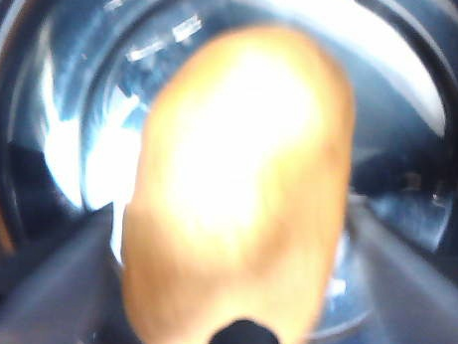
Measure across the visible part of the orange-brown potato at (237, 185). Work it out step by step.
Physical size ~ 7.3 cm
Edge pixels: (220, 328), (257, 26)
Apparent size = sqrt((257 - 220)**2 + (328 - 26)**2) = 304 px
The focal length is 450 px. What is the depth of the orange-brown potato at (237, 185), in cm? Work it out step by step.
Distance from the camera = focal length * physical size / apparent size = 450 * 7.3 / 304 = 10.8 cm
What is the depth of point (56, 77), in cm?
15.1
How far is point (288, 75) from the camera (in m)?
0.108
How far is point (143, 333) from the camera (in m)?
0.107
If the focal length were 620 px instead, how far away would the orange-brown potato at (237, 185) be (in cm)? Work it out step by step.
Distance from the camera = focal length * physical size / apparent size = 620 * 7.3 / 304 = 14.9 cm
